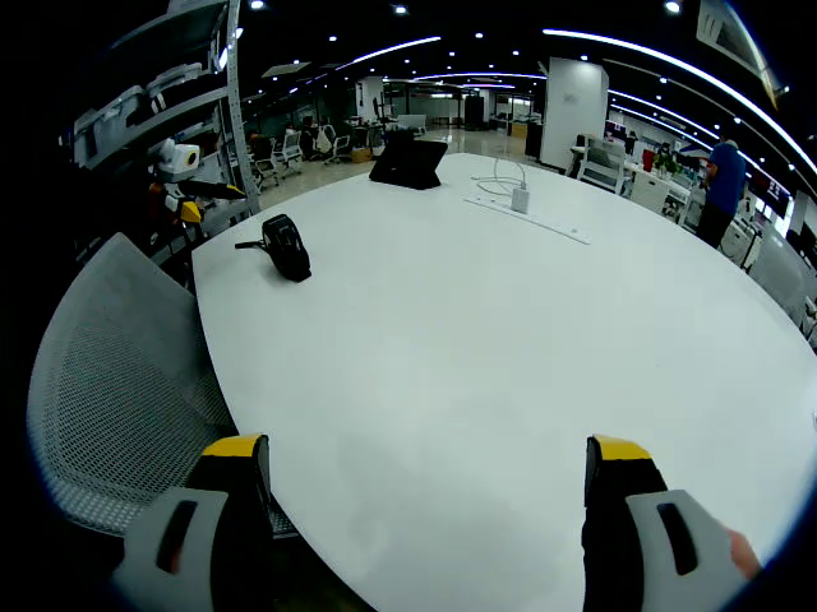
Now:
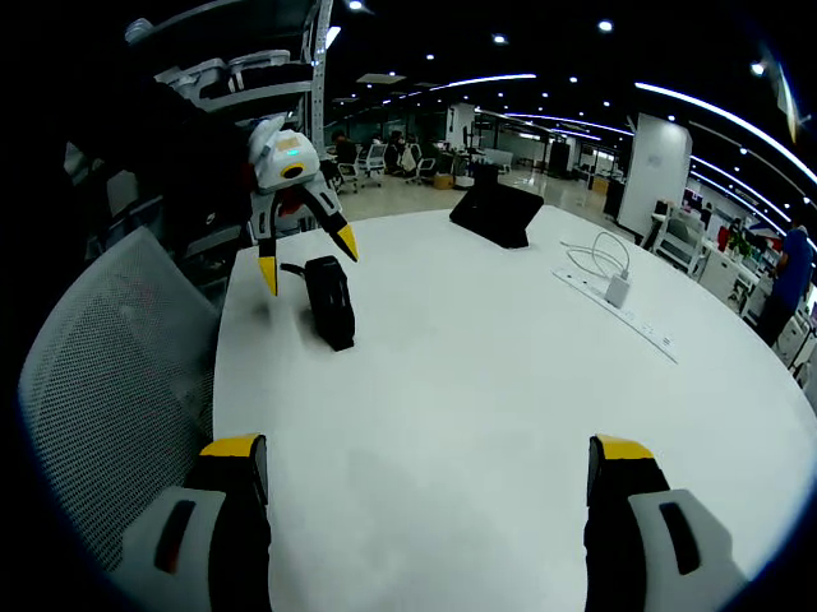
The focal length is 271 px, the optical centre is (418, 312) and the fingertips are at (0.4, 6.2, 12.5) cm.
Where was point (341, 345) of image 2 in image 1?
[301, 277]
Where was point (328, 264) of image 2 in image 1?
[280, 220]
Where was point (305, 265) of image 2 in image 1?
[262, 229]
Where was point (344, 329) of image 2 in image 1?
[301, 265]
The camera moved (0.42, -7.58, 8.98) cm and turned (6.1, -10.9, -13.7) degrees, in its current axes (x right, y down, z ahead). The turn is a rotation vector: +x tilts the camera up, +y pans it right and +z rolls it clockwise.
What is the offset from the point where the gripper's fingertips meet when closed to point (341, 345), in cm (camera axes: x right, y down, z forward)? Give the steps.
Same point in image 1: (301, 277)
Lens distortion: too large to triangulate
Depth by eye ≈ 30.0 cm
Right of the camera ≈ -8.8 cm
Down from the camera ≈ 3.8 cm
From the fingertips = (right, down, depth) - fingertips = (-8.8, 3.8, 30.0) - (0.4, 6.2, 12.5) = (-9.2, -2.4, 17.5) cm
Is that point where the fingertips would close? no
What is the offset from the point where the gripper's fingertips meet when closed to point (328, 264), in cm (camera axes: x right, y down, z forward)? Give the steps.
Same point in image 1: (280, 220)
Lens distortion: too large to triangulate
Depth by eye ≈ 29.0 cm
Right of the camera ≈ -10.1 cm
Down from the camera ≈ -5.4 cm
From the fingertips = (right, down, depth) - fingertips = (-10.1, -5.4, 29.0) - (0.4, 6.2, 12.5) = (-10.5, -11.6, 16.5) cm
Is that point where the fingertips would close? no
